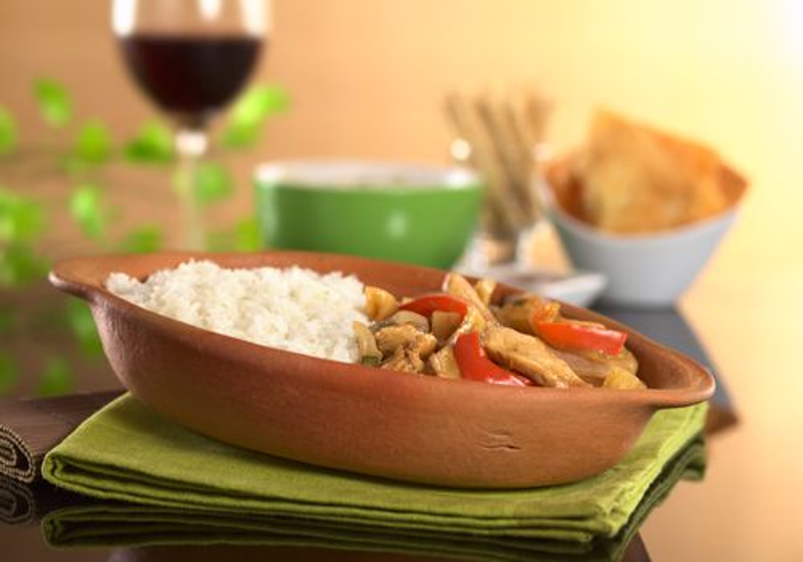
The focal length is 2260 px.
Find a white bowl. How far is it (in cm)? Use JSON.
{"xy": [641, 256], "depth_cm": 138.2}
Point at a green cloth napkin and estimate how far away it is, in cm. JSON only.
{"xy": [346, 498], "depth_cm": 79.9}
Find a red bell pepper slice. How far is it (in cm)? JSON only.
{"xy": [582, 338], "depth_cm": 86.5}
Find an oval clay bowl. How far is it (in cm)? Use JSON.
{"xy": [373, 397], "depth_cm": 78.9}
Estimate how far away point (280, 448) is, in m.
0.816
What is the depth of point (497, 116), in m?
1.493
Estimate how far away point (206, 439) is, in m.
0.856
